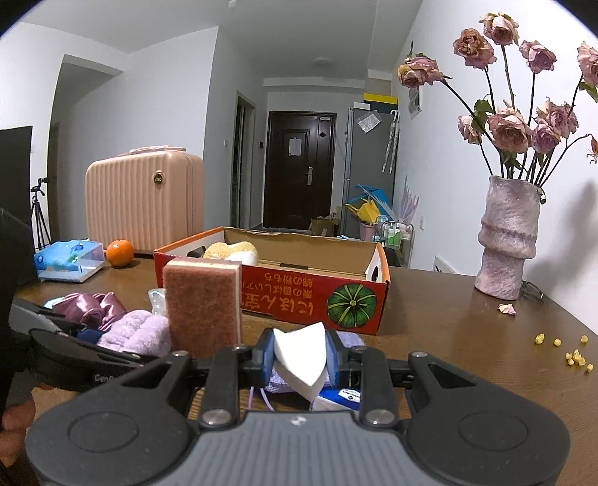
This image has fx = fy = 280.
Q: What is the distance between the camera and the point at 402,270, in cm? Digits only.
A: 59.9
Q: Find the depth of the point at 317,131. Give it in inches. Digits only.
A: 172.3
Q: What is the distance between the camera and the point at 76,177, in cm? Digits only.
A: 280.0
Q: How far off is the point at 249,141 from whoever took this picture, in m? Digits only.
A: 3.833
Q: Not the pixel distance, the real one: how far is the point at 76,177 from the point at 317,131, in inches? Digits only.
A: 155.3
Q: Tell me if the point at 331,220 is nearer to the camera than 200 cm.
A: no
